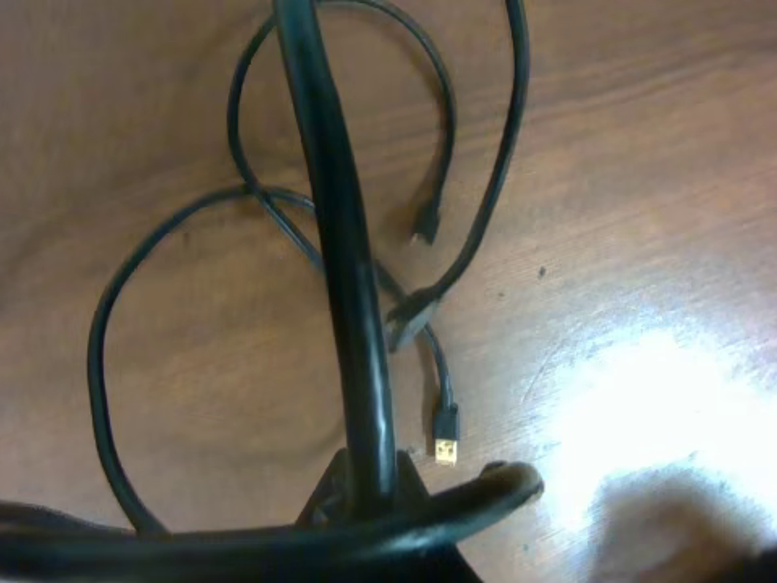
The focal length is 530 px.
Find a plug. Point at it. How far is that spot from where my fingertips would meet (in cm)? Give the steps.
Where the fingertips would meet: pixel (376, 478), depth ≈ 9.5 cm
Plug: pixel (447, 415), depth ≈ 30.3 cm
Forward = object depth − fingertip depth = 30.3 − 9.5 = 20.8 cm
Right of the fingertips ≈ 3.9 cm
Down from the fingertips ≈ 3.7 cm
Distance = √(forward² + right² + down²) = √(20.8² + 3.9² + 3.7²) = 21.5 cm
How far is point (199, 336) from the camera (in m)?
0.282
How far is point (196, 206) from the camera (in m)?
0.286
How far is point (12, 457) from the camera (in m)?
0.263
